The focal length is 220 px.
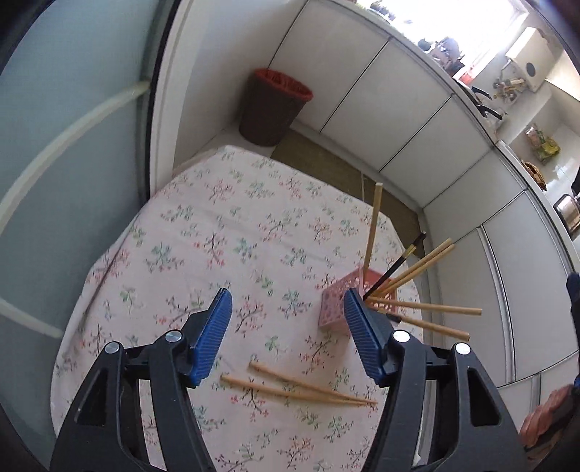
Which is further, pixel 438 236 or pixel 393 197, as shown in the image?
pixel 393 197

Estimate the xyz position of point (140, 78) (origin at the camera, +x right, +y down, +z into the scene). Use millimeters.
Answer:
(-163, -173, 154)

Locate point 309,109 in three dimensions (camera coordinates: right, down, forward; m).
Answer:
(0.099, -0.647, 1.004)

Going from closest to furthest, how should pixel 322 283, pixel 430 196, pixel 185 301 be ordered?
pixel 185 301 < pixel 322 283 < pixel 430 196

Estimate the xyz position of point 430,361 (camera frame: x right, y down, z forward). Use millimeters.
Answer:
(52, 46, 61)

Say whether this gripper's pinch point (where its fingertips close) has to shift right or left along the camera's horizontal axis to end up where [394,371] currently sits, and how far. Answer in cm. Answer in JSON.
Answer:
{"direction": "right", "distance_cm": 3.5}

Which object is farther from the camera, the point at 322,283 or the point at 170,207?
the point at 322,283

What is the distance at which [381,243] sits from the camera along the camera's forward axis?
50.9 centimetres

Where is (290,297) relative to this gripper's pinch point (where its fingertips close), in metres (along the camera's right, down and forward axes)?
(0.001, 0.058, 0.204)

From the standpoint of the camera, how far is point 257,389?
0.785 ft

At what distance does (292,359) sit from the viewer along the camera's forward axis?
0.930 feet

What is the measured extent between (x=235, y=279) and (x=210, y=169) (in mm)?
218

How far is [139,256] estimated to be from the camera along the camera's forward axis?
25.4 centimetres

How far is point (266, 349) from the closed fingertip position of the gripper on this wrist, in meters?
0.19

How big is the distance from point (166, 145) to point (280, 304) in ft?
0.99

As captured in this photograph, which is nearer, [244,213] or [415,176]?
[244,213]

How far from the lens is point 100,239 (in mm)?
228

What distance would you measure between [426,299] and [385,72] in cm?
110.7

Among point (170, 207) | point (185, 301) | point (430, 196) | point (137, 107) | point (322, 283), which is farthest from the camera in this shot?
point (430, 196)

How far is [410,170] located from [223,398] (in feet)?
4.30

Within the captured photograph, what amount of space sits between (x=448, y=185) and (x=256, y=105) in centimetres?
115.5

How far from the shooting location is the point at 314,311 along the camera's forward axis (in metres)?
0.34

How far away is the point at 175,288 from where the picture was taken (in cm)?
26.2

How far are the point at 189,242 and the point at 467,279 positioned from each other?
3.482ft

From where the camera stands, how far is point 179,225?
0.31m

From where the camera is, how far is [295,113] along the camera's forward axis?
831 millimetres

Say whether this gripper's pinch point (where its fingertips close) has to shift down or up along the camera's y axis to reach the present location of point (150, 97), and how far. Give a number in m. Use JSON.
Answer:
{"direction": "up", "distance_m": 0.194}
